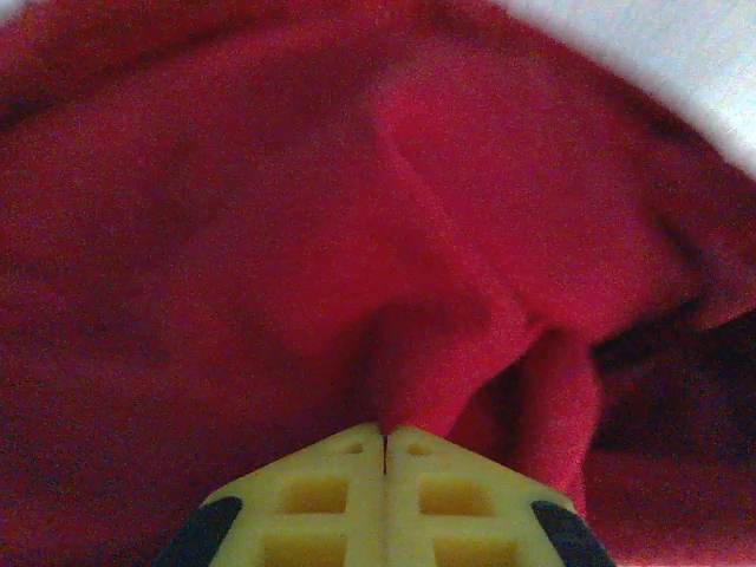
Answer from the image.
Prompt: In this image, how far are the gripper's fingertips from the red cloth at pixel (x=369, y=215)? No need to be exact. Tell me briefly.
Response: roughly 52 mm

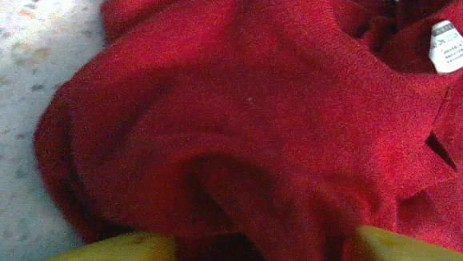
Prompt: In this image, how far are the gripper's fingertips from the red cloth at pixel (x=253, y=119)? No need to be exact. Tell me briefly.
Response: roughly 37 mm

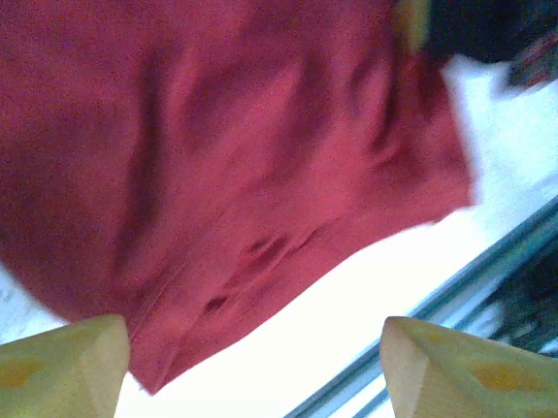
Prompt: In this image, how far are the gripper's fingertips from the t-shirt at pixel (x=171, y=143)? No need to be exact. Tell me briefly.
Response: roughly 96 mm

